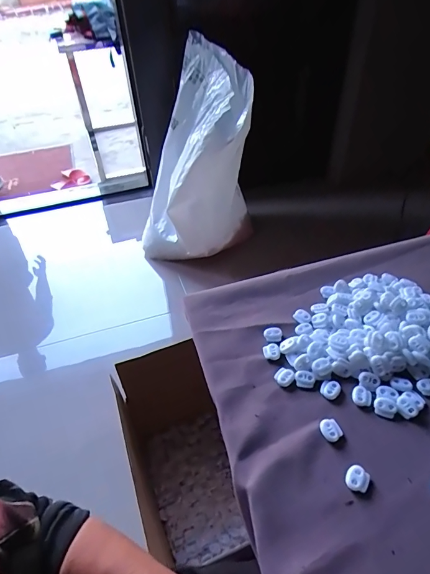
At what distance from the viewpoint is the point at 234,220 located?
4.303 ft

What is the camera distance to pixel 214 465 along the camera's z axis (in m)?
0.856

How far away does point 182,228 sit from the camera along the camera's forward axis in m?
1.273

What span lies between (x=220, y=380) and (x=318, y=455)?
127mm

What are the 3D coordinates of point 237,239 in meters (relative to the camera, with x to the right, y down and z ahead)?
(0.084, -0.179, 1.448)

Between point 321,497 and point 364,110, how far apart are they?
146.3 cm

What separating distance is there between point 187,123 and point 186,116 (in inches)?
0.86

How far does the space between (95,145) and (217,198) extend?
1.393 meters

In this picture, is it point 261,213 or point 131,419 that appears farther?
point 261,213

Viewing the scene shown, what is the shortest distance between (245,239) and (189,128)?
449 mm

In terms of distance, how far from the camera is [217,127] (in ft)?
2.976

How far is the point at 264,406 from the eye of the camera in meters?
0.406

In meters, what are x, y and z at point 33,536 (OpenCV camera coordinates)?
(-0.128, 0.176, 0.267)

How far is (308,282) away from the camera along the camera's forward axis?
0.534m

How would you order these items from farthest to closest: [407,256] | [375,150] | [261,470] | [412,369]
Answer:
[375,150]
[407,256]
[412,369]
[261,470]

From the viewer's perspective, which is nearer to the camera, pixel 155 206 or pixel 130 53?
pixel 130 53

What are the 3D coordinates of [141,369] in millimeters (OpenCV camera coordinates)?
(-146, 165, 758)

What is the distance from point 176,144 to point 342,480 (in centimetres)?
114.7

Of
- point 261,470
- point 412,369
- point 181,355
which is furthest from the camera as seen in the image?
point 181,355

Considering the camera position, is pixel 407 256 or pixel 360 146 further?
pixel 360 146

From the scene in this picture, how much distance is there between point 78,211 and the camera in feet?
8.441

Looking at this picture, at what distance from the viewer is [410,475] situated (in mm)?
347

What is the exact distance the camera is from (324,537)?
31.6cm
